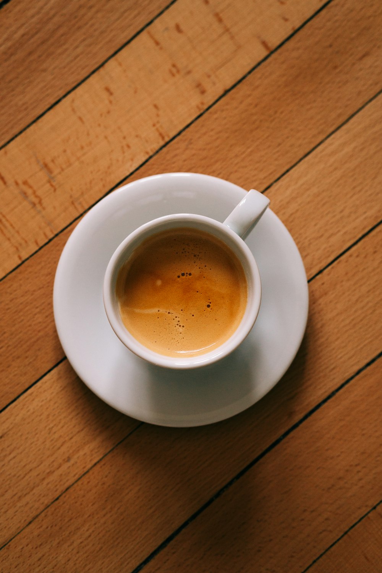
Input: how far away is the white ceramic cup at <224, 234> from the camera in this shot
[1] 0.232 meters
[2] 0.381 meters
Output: 1
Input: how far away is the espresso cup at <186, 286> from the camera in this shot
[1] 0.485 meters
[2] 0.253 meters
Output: 2
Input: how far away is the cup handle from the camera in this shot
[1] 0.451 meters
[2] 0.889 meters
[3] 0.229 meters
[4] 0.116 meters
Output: 3
